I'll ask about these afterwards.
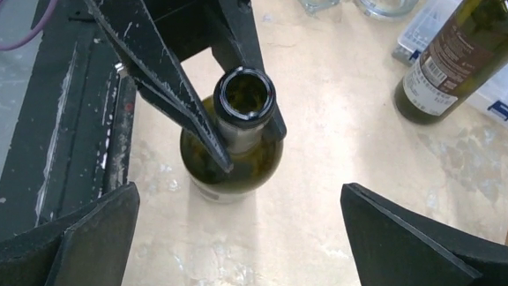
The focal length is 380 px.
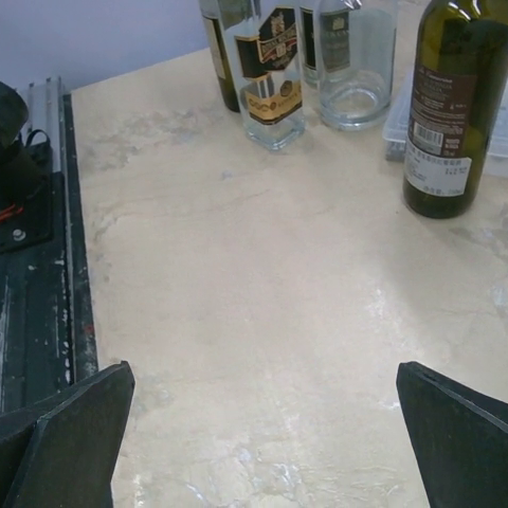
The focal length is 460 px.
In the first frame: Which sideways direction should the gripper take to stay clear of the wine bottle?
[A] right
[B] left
B
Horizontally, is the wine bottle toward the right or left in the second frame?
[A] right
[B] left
A
